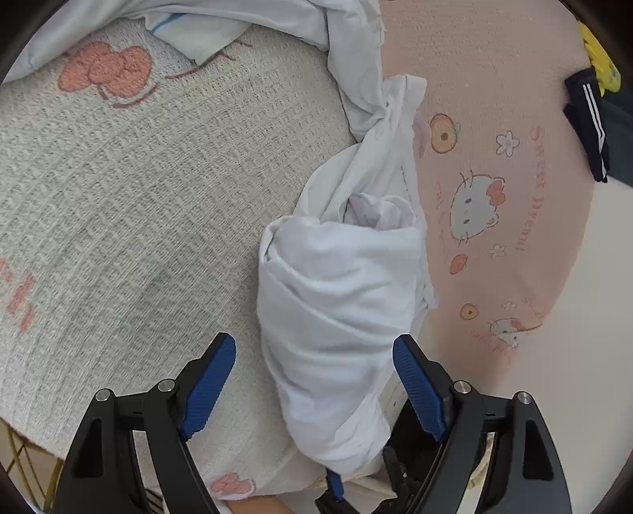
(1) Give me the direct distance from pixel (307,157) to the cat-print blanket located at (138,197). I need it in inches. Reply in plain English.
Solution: Straight-line distance, pixel (307,157) to the cat-print blanket located at (138,197): 4.5 inches.
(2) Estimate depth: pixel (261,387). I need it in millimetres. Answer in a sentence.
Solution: From the viewpoint of this photo, pixel (261,387) is 161 millimetres away.
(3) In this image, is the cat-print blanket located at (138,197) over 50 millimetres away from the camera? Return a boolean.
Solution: True
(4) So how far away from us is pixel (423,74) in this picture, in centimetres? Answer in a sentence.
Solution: From the lens, pixel (423,74) is about 22.4 centimetres away.
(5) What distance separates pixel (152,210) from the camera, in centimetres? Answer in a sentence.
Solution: Pixel (152,210) has a depth from the camera of 9.4 centimetres.
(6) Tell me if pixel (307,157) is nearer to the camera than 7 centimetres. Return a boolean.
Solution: False
